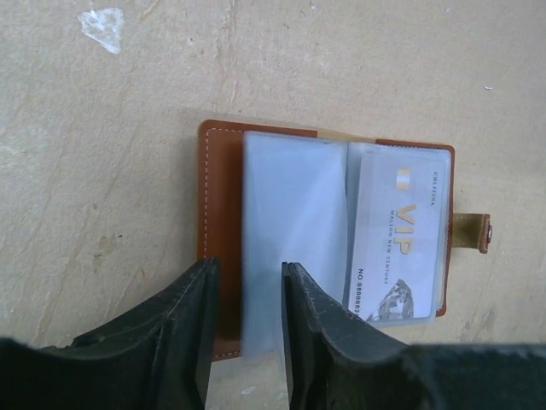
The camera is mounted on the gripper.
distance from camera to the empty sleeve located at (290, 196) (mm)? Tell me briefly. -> From the viewpoint of this photo, the empty sleeve located at (290, 196) is 164 millimetres away.
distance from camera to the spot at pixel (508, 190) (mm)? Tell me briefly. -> From the viewpoint of this photo, the spot at pixel (508, 190) is 253 millimetres away.
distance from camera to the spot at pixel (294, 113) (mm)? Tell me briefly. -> From the viewpoint of this photo, the spot at pixel (294, 113) is 181 millimetres away.
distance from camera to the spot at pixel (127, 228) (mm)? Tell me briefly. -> From the viewpoint of this photo, the spot at pixel (127, 228) is 153 millimetres away.
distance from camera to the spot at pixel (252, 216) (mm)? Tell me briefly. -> From the viewpoint of this photo, the spot at pixel (252, 216) is 158 millimetres away.
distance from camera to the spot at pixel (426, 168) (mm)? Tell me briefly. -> From the viewpoint of this photo, the spot at pixel (426, 168) is 198 millimetres away.
